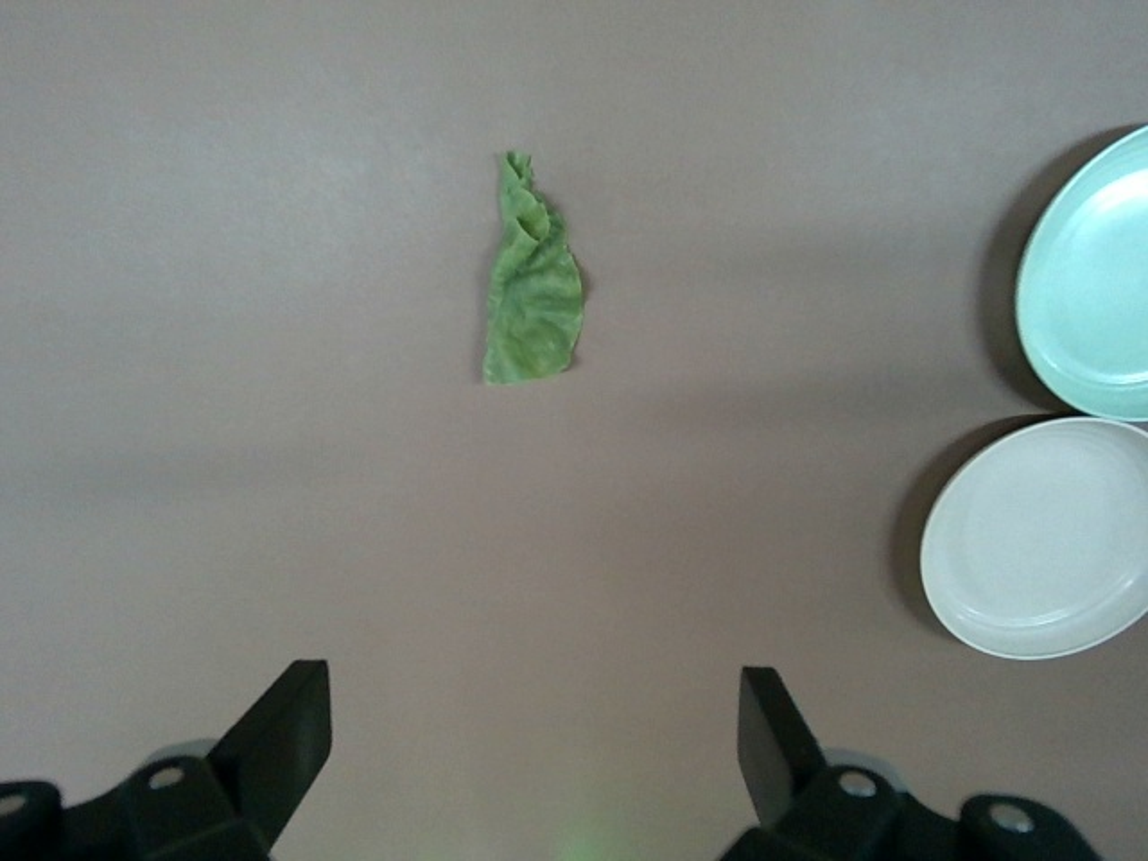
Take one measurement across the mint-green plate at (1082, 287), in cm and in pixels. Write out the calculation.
Real size: about 16.0 cm
Edge pixels: (1082, 169), (1082, 411)
Apparent size = 411 - 169 = 242 px
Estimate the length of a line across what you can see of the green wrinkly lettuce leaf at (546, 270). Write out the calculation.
Real size: about 5.7 cm
Edge pixels: (492, 267), (578, 273)
Apparent size = sqrt((578 - 492)^2 + (273 - 267)^2) = 86 px
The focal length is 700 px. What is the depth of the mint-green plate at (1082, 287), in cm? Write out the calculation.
Depth = focal length * real size / apparent size = 700 * 16.0 / 242 = 46.3 cm
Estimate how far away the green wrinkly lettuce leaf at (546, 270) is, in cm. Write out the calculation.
Depth = focal length * real size / apparent size = 700 * 5.7 / 86 = 46.4 cm
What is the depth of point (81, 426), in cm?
50.9
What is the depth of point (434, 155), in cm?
45.3
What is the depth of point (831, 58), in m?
0.435
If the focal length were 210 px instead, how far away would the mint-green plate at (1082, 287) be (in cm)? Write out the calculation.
Depth = focal length * real size / apparent size = 210 * 16.0 / 242 = 13.9 cm
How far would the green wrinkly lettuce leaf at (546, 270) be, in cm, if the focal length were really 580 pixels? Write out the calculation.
Depth = focal length * real size / apparent size = 580 * 5.7 / 86 = 38.4 cm
